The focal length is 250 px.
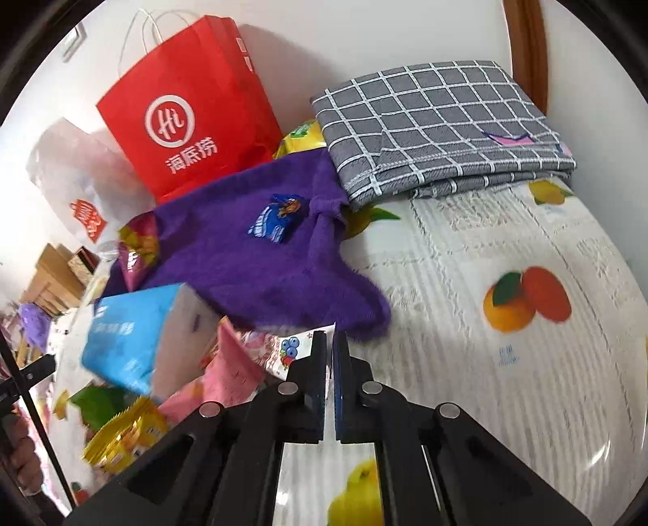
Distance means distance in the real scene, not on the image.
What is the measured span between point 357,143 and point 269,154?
0.441 feet

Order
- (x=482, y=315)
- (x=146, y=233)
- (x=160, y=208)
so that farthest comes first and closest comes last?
1. (x=160, y=208)
2. (x=146, y=233)
3. (x=482, y=315)

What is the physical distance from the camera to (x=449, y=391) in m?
0.123

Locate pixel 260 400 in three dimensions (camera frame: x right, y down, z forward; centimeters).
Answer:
(-2.2, 4.0, 7.1)

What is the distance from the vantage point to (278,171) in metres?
0.301

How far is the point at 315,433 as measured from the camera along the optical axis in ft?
0.212

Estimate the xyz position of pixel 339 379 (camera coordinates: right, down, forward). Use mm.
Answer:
(4, 37, 85)

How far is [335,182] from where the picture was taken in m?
0.232

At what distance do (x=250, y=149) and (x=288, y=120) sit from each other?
0.116 m

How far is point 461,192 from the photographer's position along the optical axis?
223mm

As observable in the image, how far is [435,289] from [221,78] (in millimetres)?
327

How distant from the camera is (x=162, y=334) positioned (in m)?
0.136

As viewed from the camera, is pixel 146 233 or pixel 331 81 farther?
pixel 331 81

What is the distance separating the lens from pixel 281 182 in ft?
0.988

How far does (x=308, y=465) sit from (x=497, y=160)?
0.310 m

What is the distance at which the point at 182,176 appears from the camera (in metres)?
0.318

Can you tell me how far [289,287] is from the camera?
157mm

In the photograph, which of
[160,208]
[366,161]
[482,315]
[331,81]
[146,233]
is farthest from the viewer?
[160,208]

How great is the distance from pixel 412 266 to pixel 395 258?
0.63 inches

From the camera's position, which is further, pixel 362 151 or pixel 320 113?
pixel 320 113

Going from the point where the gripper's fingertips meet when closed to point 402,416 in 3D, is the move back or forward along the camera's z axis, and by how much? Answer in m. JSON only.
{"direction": "back", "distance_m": 0.065}

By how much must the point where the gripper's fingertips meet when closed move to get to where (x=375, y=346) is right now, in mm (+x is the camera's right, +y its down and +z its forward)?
(29, 9, 25)

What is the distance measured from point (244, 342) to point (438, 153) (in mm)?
248

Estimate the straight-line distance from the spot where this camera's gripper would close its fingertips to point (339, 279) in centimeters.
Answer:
4.5

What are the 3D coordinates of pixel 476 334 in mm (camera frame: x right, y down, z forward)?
(95, 38, 138)

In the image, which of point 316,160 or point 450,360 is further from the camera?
point 316,160

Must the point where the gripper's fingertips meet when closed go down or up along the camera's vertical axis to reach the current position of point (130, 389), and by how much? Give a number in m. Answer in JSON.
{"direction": "down", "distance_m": 0.042}
